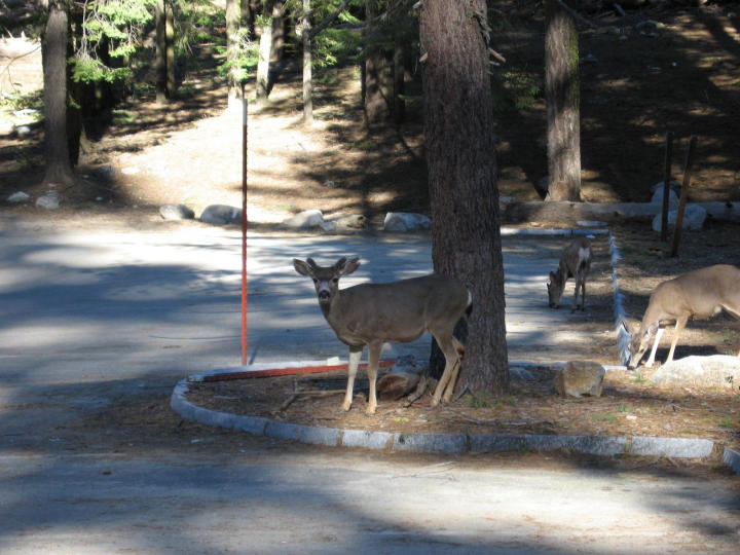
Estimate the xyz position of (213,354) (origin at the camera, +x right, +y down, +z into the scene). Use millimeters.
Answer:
(-2033, 993, 12953)

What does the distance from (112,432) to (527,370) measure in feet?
14.9

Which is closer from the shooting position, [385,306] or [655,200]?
[385,306]

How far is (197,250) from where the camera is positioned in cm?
2480

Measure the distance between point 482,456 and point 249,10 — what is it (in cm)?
5176

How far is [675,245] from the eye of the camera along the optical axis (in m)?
21.0

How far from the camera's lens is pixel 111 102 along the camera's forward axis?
46406 mm

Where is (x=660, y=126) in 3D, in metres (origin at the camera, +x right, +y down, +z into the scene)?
(10.69, -5.54, 36.75)

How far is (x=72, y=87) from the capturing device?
35750 millimetres

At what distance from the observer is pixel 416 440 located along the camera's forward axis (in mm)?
8430

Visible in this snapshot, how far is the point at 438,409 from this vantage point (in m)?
9.34

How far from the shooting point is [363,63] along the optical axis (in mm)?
41469

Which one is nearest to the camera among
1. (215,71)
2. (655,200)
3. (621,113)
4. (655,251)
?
(655,251)

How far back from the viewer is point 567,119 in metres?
29.9

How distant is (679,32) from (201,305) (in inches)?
1432

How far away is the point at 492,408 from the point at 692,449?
1.96 m

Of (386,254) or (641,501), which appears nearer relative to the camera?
(641,501)

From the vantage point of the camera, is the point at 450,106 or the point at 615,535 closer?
the point at 615,535

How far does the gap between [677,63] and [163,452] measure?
1530 inches

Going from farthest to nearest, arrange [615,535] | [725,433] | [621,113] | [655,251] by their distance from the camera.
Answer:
1. [621,113]
2. [655,251]
3. [725,433]
4. [615,535]

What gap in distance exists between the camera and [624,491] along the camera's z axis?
7078 mm

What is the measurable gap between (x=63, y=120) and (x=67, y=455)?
2587cm

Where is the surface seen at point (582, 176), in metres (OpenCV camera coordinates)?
(7.00, -3.34, 32.94)
